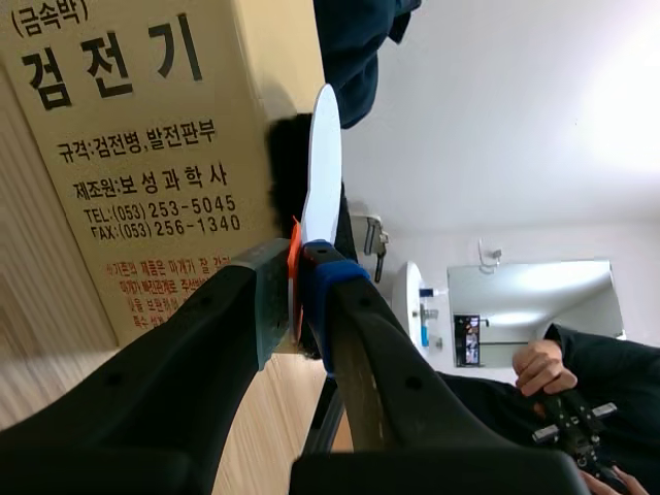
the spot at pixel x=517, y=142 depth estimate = 159.0 centimeters.
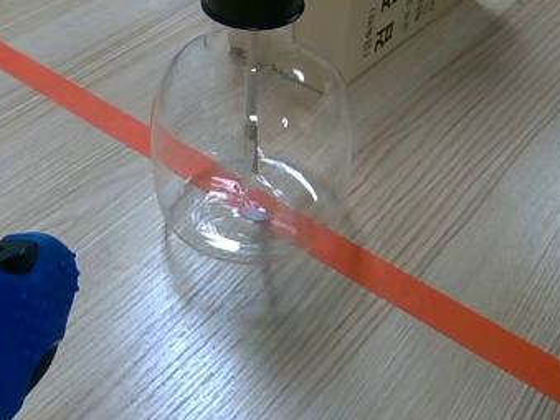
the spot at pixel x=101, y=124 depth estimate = 38.7 centimeters.
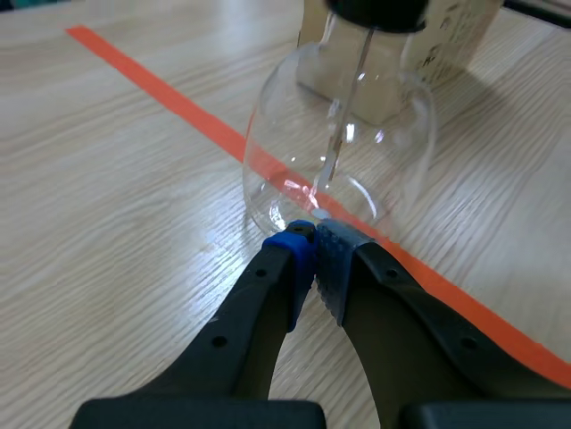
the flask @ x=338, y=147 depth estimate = 15.3 centimeters.
